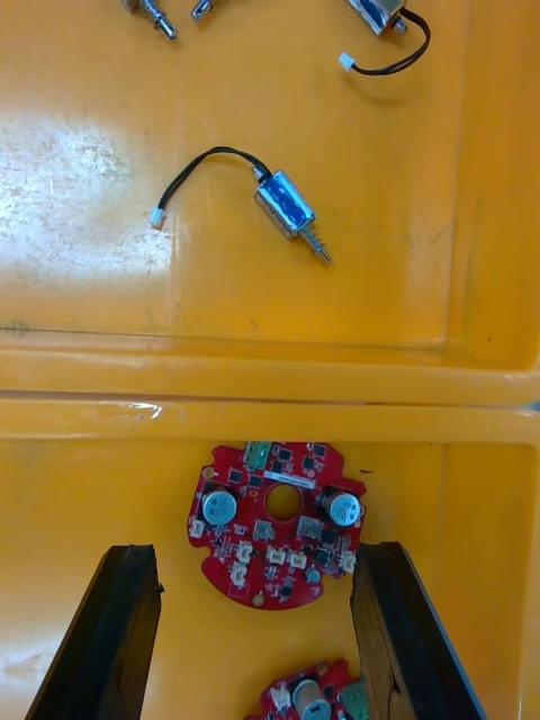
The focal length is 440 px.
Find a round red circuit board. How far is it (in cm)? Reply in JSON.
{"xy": [250, 556], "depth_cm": 22.0}
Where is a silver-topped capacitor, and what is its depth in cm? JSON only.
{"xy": [214, 506], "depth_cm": 20.7}
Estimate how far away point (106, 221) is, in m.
0.218
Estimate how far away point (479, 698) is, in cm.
21.7
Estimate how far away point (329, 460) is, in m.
0.237
